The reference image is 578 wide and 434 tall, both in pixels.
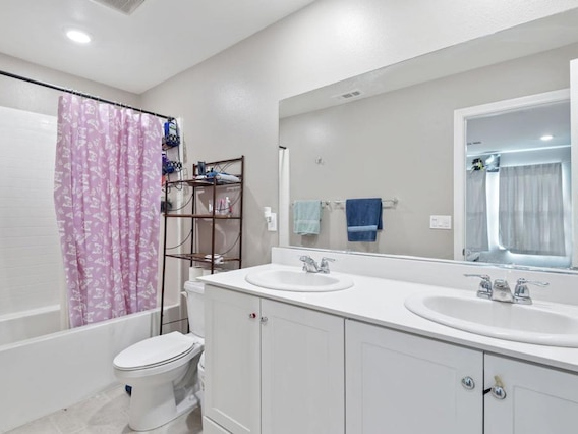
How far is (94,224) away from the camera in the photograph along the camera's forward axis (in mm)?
2088

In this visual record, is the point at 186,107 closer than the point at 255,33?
No

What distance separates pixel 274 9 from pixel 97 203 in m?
1.76

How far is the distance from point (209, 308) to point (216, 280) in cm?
15

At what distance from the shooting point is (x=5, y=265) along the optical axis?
90.7 inches

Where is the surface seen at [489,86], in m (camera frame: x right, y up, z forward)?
(0.86, 0.56, 1.34)

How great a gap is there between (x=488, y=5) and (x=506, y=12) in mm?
78

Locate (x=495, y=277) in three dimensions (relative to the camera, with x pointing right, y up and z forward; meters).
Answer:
(0.84, -0.25, 1.29)

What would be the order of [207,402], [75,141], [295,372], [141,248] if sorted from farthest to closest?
[141,248] > [75,141] > [207,402] > [295,372]

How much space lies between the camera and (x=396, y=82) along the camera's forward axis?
1.56m

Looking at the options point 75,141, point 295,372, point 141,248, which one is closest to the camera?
point 295,372

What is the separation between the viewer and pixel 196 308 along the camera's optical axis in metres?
2.06

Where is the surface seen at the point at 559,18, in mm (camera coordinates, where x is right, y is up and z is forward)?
(1029, 756, 1209)

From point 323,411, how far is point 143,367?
1.02m

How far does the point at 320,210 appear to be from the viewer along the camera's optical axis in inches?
72.2

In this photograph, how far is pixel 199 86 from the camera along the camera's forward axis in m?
2.50

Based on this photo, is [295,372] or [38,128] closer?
[295,372]

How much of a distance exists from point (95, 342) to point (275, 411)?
1.49 metres

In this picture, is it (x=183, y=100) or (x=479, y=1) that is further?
(x=183, y=100)

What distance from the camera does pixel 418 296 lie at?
1179 millimetres

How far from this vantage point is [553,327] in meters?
1.05

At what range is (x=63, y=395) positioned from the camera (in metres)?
1.86

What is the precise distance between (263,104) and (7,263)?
2.37 meters
